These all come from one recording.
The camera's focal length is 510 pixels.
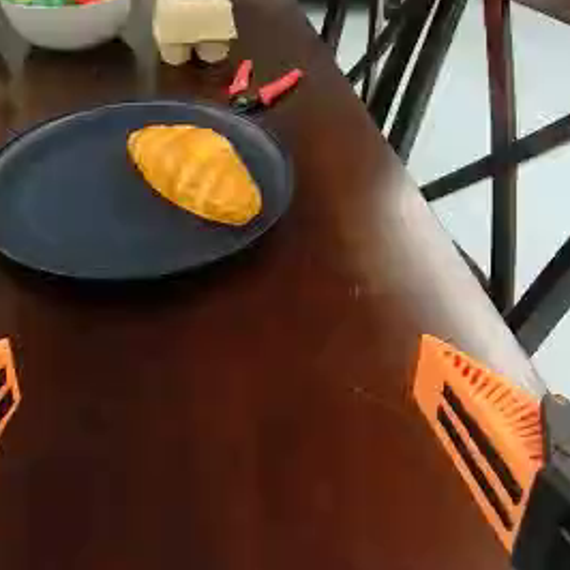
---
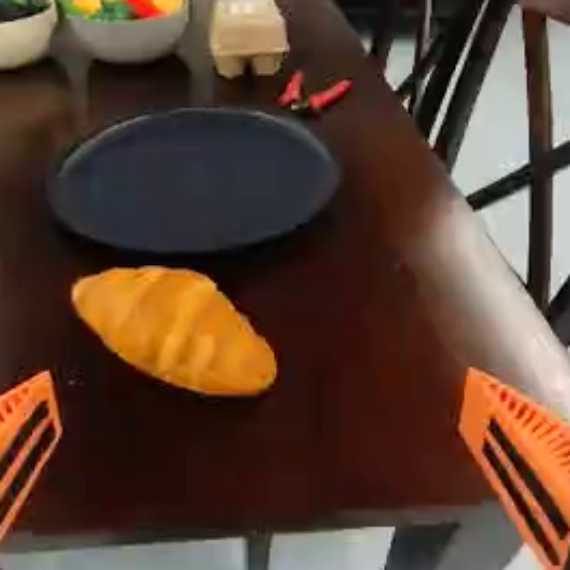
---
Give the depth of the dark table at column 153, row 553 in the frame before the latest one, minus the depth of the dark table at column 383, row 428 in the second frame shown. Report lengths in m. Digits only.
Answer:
-0.058
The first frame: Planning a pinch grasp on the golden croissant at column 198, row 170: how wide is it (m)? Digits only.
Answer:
0.063
